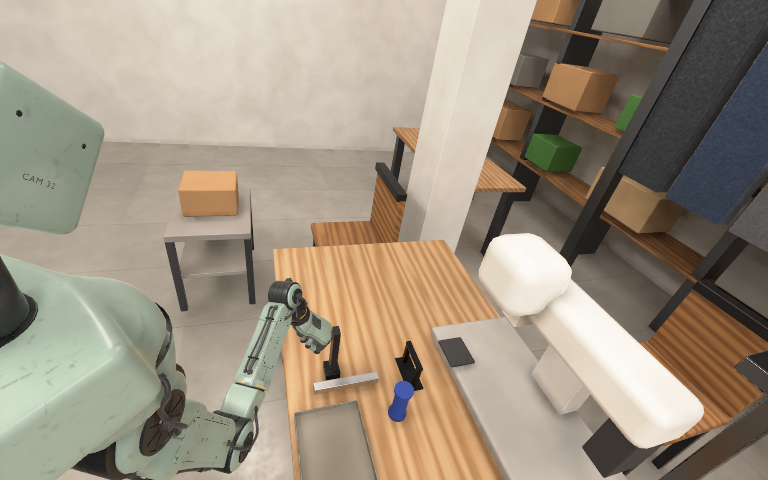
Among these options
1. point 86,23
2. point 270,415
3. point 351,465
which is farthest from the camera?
point 86,23

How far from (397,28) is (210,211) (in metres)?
3.48

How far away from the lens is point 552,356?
120.2 centimetres

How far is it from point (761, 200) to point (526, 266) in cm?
185.1

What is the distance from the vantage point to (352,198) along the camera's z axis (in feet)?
12.72

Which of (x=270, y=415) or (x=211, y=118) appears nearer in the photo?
(x=270, y=415)

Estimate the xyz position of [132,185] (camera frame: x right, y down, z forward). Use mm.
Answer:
(-2415, -523, 3421)

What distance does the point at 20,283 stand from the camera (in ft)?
0.96

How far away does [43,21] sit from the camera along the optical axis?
3382 millimetres

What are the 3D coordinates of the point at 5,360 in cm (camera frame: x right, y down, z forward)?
(-25.5, 8.1, 24.0)

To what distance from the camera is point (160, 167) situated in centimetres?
379.6

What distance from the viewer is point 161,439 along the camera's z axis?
0.39m

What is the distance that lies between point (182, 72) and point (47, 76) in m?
1.25

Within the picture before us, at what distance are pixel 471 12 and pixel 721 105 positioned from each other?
164.0 centimetres

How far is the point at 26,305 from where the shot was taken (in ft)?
0.88

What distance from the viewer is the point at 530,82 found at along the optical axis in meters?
4.21

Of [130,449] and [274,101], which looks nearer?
[130,449]

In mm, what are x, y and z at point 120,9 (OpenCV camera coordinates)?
(-2584, -2260, 3493)

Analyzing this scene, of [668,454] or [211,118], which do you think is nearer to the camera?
[668,454]

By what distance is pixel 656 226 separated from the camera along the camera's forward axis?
290.7 centimetres

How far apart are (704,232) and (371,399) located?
10.959ft

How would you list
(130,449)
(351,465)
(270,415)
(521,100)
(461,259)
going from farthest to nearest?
(521,100), (461,259), (270,415), (351,465), (130,449)

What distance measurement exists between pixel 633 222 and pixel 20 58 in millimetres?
5858
